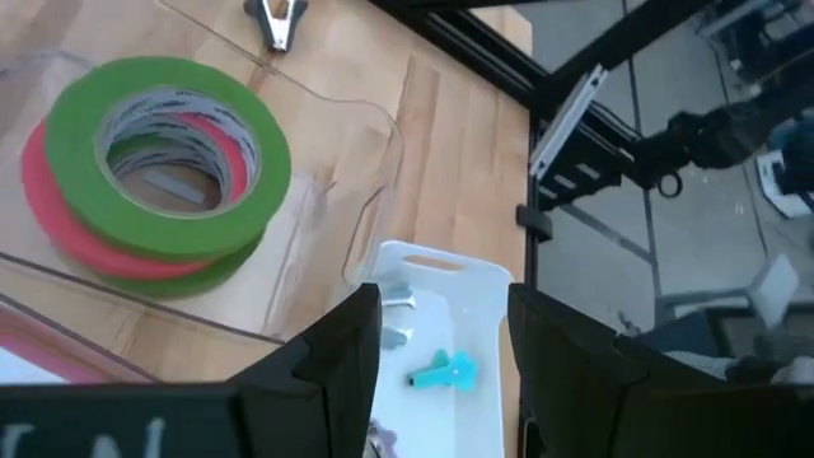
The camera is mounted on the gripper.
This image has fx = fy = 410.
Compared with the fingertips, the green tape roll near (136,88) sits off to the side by 16 cm left.
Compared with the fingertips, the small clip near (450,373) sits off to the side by 2 cm right.
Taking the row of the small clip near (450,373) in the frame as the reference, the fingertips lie above it.
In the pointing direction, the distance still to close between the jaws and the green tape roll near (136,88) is 15 cm.
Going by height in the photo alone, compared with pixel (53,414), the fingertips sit higher.
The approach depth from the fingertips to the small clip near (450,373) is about 18 cm.
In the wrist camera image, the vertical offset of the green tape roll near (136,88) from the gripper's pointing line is 5 cm up.
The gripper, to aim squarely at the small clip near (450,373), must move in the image down.
